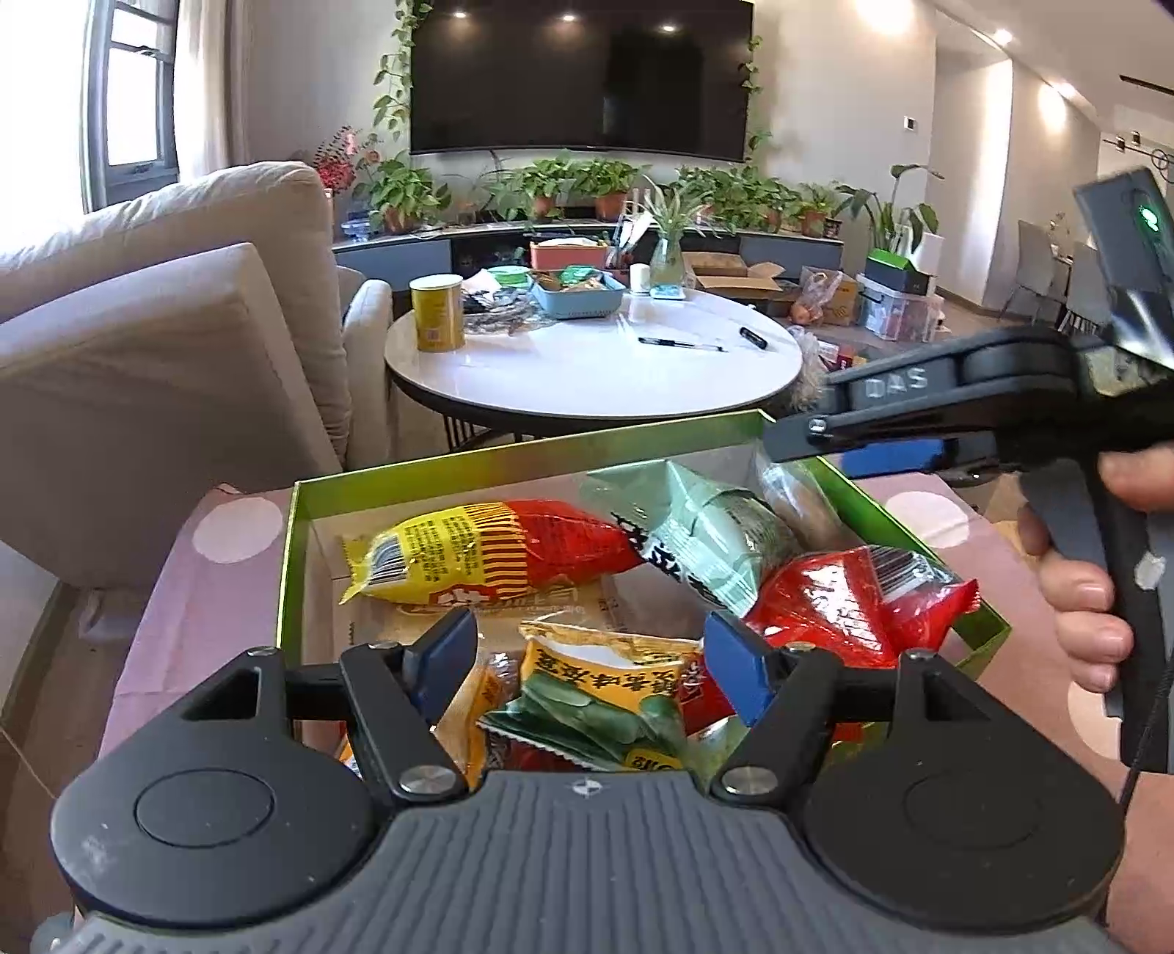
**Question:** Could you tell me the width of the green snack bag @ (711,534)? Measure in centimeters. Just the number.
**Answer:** 4

